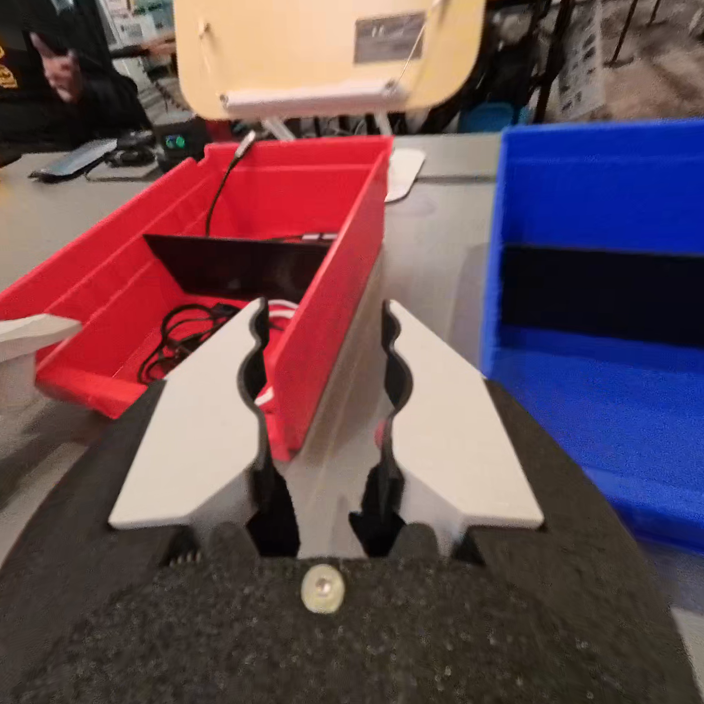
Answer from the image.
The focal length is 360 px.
Q: Camera-to-pixel x=223, y=305 range?
[A] 341 mm
[B] 220 mm
[C] 528 mm
[D] 817 mm
A: [A]
Q: how far away is pixel x=646, y=79 from the camera in this shot
[A] 10806 mm
[B] 5284 mm
[C] 2584 mm
[D] 1264 mm
A: [C]
Q: Compute the depth difference, pixel x=569, y=258 minus pixel x=621, y=593.
[A] 267 mm
[B] 572 mm
[C] 391 mm
[D] 182 mm
A: [D]
Q: Of pixel x=590, y=389 and pixel x=688, y=11, is the latter farther from the camera?
[A] No
[B] Yes
A: [B]
